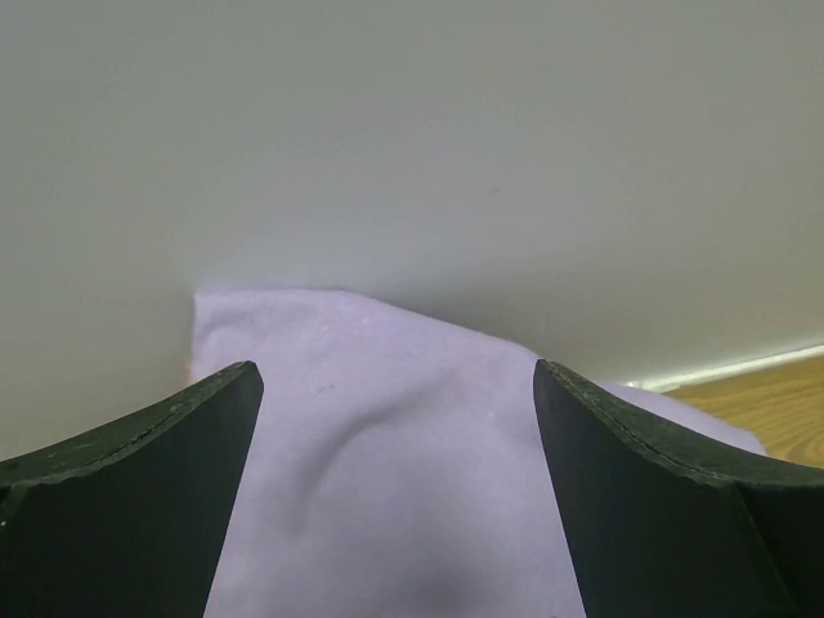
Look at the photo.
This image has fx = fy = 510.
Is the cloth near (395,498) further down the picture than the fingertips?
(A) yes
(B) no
(A) yes

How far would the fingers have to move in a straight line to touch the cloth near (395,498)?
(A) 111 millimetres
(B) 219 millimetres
(A) 111 millimetres

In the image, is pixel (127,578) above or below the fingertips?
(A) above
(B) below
(B) below

